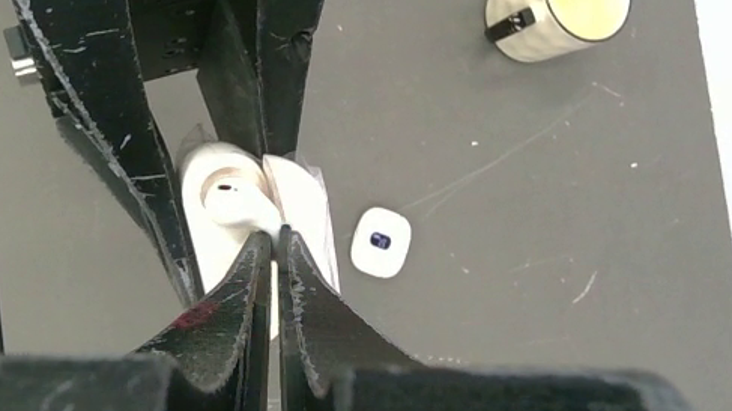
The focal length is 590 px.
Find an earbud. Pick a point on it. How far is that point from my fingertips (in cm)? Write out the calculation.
Where the fingertips would meet: at (276, 241), depth ≈ 14.9 cm
Earbud: at (236, 202), depth ≈ 15.9 cm
Forward = object depth − fingertip depth = 15.9 − 14.9 = 1.0 cm
Right of the fingertips ≈ -1.1 cm
Down from the fingertips ≈ -0.9 cm
Distance = √(forward² + right² + down²) = √(1.0² + (-1.1)² + (-0.9)²) = 1.7 cm
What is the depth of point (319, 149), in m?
0.488
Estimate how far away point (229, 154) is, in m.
0.161
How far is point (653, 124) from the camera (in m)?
0.599
